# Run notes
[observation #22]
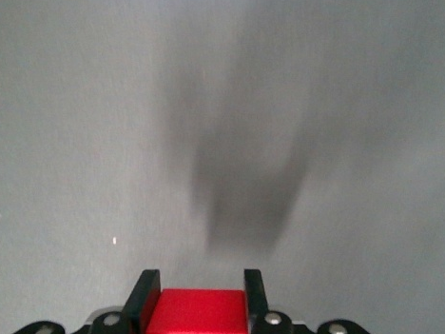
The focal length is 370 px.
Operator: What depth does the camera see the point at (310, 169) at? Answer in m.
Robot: 0.194 m
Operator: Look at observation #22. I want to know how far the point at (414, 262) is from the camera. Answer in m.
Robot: 0.210 m
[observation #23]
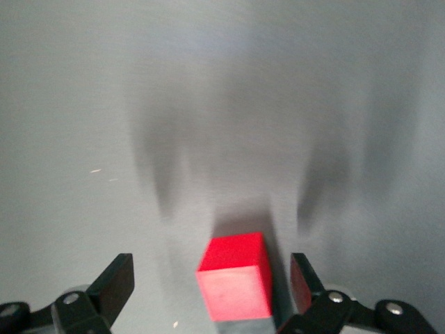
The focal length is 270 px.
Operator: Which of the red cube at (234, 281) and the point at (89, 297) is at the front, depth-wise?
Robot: the point at (89, 297)
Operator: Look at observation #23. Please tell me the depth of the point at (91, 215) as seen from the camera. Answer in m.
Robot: 0.185 m
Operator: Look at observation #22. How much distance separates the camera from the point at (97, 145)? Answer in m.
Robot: 0.189 m
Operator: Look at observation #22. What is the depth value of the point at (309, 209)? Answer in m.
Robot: 0.201 m
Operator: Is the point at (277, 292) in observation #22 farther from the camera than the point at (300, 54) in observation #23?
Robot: yes
